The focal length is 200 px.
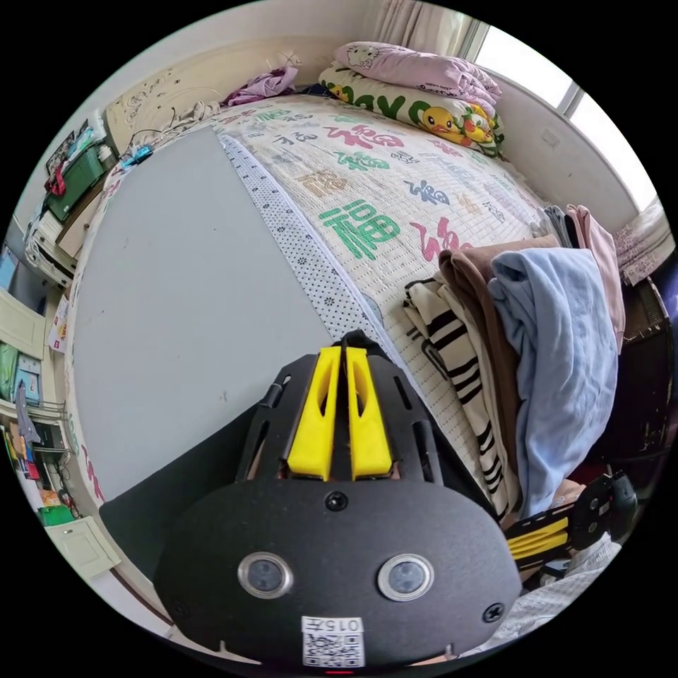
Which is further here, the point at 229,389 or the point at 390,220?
the point at 390,220

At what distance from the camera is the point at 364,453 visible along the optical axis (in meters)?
0.06

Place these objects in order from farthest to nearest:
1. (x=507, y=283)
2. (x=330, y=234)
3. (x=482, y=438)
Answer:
(x=330, y=234)
(x=482, y=438)
(x=507, y=283)

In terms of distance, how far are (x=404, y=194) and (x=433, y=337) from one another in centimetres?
29.0

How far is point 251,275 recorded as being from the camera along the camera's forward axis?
0.744 ft

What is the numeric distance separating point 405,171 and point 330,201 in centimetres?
23.6

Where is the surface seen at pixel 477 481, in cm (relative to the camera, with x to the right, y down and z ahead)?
(18.8, 18.8, 19.4)

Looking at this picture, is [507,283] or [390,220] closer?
[507,283]

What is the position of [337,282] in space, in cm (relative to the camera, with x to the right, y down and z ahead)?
(-0.5, -7.7, 23.6)

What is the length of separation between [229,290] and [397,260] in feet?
0.75

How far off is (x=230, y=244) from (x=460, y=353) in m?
0.34

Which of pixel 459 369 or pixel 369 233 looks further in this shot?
pixel 369 233

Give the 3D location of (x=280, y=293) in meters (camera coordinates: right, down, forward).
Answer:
(-0.073, -0.061, 0.224)

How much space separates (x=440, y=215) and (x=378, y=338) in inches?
11.26

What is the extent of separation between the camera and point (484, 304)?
186 millimetres

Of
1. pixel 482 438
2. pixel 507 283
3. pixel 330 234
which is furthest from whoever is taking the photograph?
pixel 330 234

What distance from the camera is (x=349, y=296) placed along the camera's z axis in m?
0.23

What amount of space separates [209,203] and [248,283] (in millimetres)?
231

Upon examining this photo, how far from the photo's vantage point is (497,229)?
32.5 cm

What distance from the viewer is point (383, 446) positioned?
6.6 cm

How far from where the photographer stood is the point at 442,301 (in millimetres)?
226

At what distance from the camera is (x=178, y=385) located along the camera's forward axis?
18.2 centimetres

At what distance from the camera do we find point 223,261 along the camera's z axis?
22.9 cm
